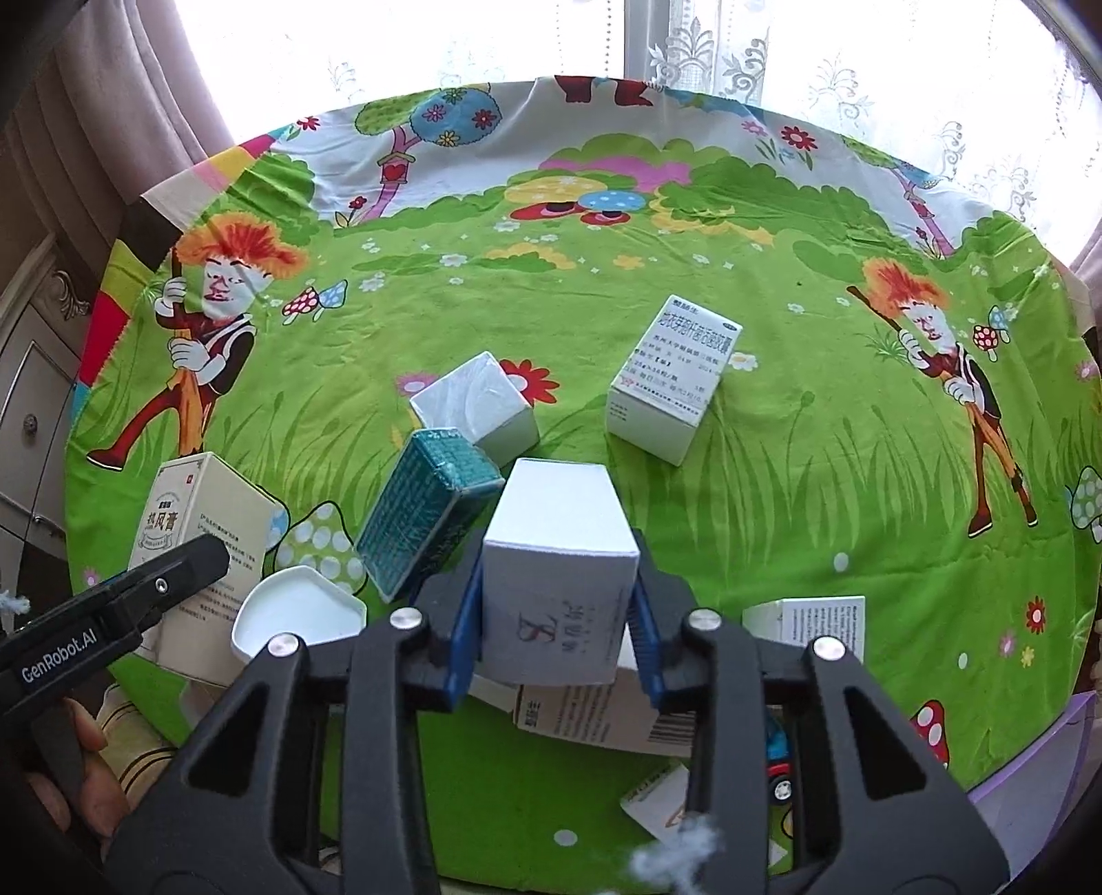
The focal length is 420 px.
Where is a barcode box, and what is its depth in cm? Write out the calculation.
Pixel: (660, 396)
Edge pixels: (628, 358), (711, 396)
Size in the image = sqrt((711 - 628)^2 + (396 - 358)^2) = 91 px
Physical size: about 3.9 cm
Depth = focal length * physical size / size in the image = 420 * 3.9 / 91 = 18.0 cm
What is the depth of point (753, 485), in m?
0.188
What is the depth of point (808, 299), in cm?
25.5
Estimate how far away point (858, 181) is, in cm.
32.2
